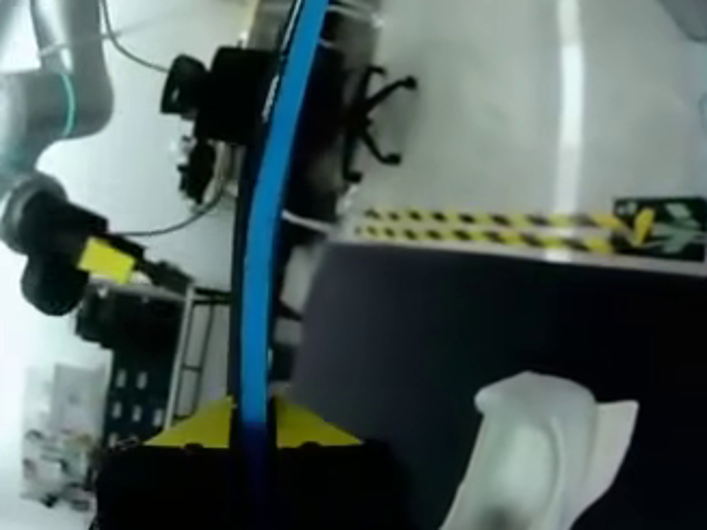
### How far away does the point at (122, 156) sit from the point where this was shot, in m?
About 2.605 metres.

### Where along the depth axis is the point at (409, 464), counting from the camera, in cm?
About 49.0 centimetres.

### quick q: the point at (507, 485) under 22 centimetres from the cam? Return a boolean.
False

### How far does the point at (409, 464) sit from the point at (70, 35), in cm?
About 66.9 centimetres.

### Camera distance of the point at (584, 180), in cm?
About 118.2 centimetres.

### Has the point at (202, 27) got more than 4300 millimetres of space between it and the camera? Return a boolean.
False

